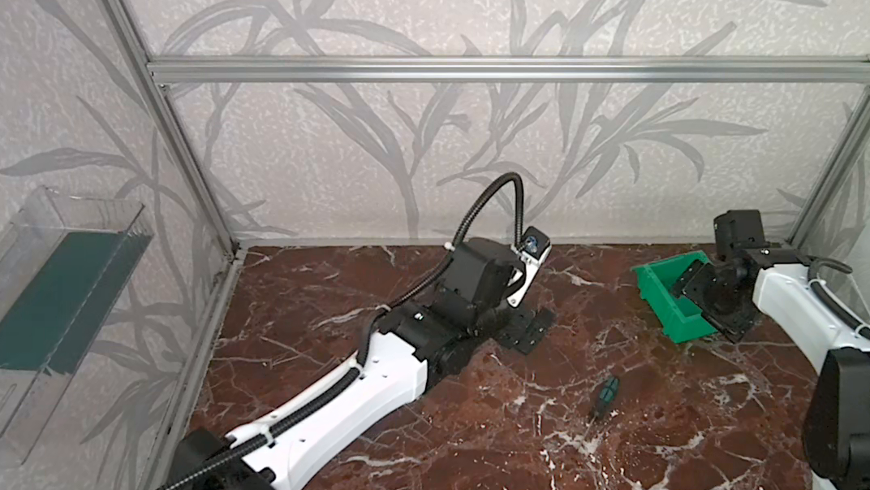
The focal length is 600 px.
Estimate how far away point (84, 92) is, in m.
0.849
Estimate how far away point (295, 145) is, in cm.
109.8
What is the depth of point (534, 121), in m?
1.072
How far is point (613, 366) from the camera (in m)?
1.050
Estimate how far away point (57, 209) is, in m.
0.784
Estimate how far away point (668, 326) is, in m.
1.060
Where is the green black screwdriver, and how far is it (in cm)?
(611, 389), 99.7 cm
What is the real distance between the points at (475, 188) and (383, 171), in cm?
18.0
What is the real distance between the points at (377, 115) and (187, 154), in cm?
34.8
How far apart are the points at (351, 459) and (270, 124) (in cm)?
59.8
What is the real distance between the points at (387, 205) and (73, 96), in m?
0.544
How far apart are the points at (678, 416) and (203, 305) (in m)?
0.928
